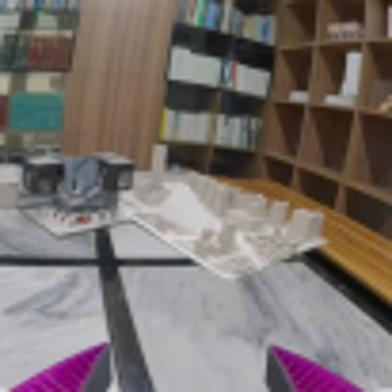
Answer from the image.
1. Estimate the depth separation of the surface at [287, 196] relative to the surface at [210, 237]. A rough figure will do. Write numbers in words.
one hundred thirty-seven centimetres
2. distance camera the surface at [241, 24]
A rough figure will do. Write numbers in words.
two hundred sixty-two centimetres
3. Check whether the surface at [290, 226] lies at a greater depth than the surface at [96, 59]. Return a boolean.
false
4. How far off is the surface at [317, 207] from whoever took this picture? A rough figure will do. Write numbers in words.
two hundred twelve centimetres
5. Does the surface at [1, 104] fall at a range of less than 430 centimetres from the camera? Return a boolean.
true
